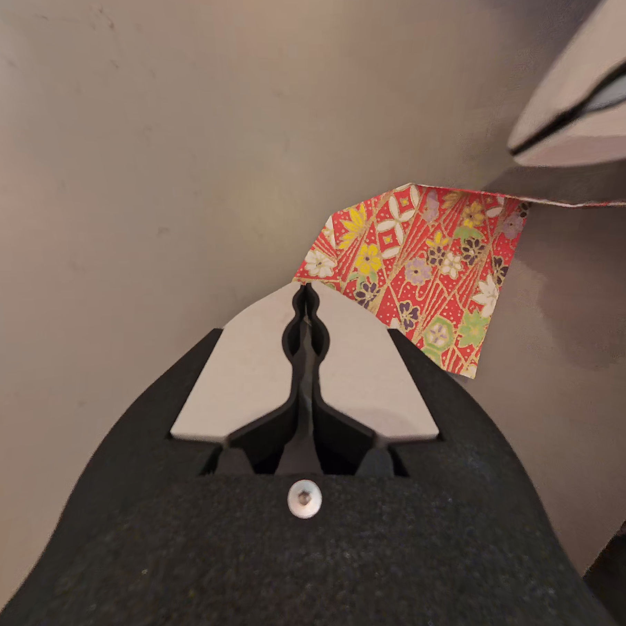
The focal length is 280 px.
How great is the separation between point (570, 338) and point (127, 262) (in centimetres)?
23.8

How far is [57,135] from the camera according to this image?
14.4 cm

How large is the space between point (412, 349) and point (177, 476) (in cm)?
6.9

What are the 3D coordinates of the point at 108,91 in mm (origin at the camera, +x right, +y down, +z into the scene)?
(-111, -121, 146)

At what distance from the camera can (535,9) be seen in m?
0.162

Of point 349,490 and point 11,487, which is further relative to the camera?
point 11,487

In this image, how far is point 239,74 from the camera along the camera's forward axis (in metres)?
0.151

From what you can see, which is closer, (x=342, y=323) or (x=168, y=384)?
(x=168, y=384)

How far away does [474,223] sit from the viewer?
0.153 metres

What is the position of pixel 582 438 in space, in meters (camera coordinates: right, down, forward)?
(0.140, 0.065, 0.149)

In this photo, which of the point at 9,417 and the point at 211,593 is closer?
the point at 211,593

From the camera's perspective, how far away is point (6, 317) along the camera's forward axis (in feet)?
0.451

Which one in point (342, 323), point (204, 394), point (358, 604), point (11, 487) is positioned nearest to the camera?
point (358, 604)

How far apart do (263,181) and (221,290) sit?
0.063 m

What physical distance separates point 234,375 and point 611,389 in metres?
0.196

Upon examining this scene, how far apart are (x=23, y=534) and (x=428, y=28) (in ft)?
1.114

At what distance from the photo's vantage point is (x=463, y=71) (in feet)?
0.517

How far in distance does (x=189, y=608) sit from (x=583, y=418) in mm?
194

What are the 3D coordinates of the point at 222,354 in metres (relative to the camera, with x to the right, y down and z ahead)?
(-0.028, 0.013, 0.084)

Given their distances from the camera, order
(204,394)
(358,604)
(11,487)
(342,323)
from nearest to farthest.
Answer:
(358,604)
(204,394)
(342,323)
(11,487)

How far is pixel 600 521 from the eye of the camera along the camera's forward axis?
14.7 centimetres

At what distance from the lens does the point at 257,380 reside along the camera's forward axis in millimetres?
77

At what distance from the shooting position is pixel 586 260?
0.155 m
